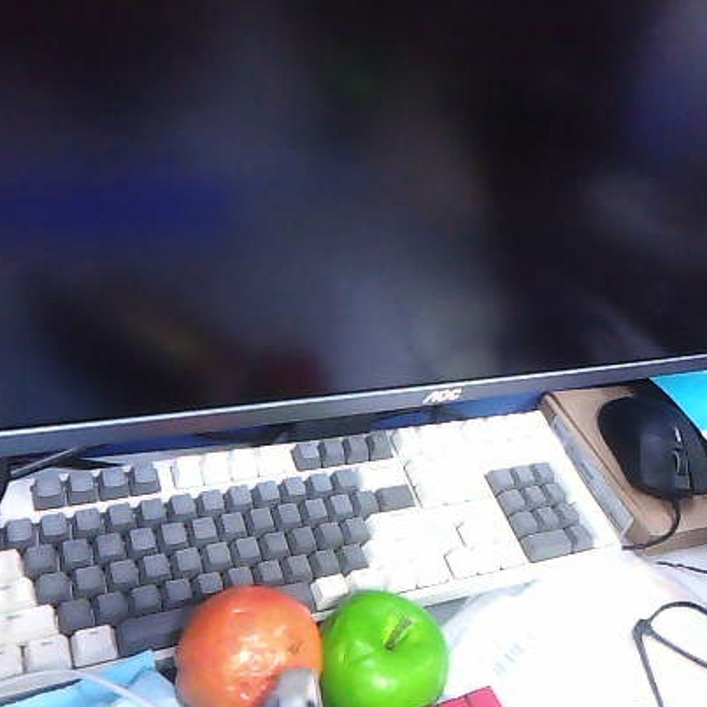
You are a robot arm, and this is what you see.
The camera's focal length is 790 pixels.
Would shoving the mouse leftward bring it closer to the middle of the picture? yes
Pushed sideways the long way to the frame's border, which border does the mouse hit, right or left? left
